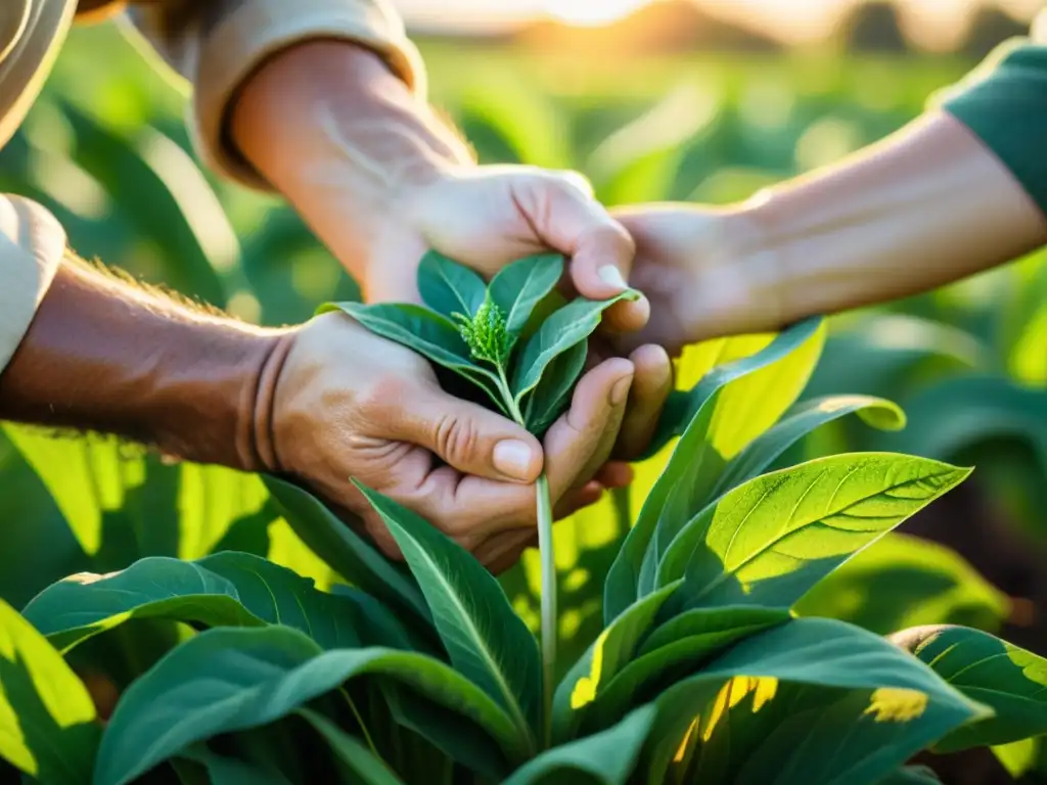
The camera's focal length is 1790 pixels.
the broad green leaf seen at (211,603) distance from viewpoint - 77.9 cm
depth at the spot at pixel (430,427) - 92.0 cm
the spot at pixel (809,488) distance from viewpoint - 80.0 cm
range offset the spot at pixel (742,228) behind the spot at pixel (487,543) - 15.4 cm
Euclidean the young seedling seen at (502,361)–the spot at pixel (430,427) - 6.4 cm
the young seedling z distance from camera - 88.0 cm
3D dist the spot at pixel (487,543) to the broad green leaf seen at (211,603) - 22.4 cm
